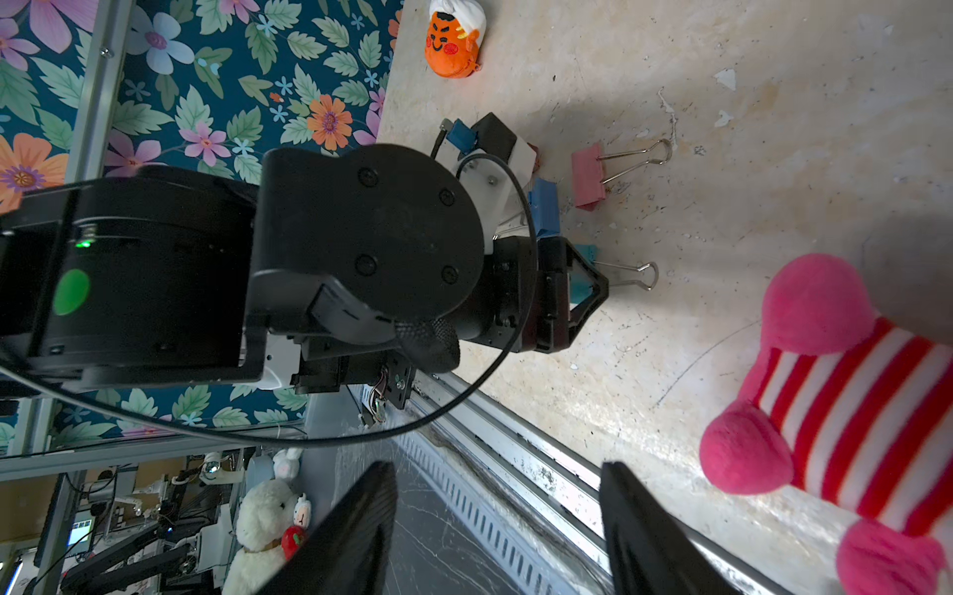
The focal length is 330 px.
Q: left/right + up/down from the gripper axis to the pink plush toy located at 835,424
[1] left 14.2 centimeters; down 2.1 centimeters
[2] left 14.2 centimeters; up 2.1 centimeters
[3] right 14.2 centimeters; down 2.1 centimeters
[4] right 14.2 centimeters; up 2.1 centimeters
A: [3] right 14.2 centimeters; down 2.1 centimeters
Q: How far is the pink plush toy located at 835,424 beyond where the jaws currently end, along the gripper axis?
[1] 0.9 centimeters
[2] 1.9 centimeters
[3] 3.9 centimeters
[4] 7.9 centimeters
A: [3] 3.9 centimeters
